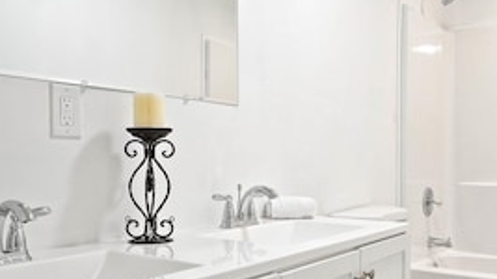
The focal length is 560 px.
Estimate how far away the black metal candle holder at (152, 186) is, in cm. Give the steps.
Endpoints: (149, 127), (149, 244)
Real size ~ 30.4 cm
Apparent size = 244 - 127 = 117 px
Distance from the camera = focal length * real size / apparent size = 560 * 30.4 / 117 = 145.5 cm
